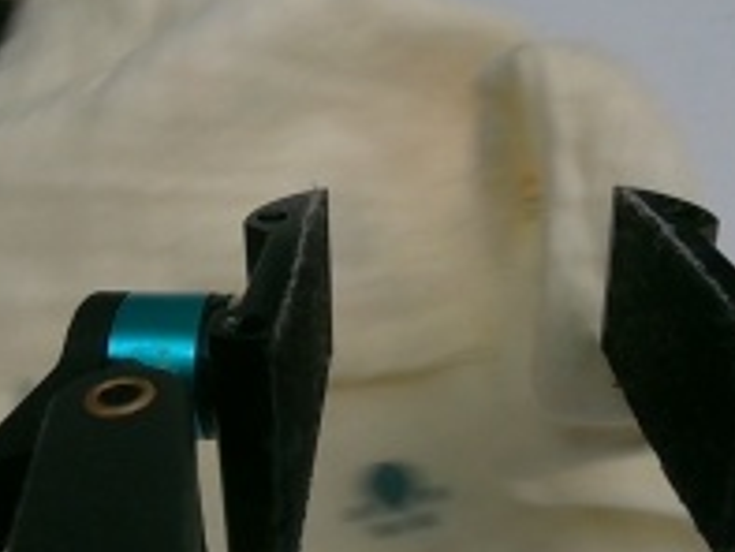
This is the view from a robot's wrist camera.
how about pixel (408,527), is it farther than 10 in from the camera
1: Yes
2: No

2: No

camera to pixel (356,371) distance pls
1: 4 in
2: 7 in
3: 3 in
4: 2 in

2: 7 in

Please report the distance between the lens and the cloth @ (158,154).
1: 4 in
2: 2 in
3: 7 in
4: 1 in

3: 7 in

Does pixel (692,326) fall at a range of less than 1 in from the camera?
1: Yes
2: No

2: No

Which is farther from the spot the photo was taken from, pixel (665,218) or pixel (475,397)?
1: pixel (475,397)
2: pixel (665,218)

1: pixel (475,397)

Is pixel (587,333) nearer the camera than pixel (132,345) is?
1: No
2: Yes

1: No

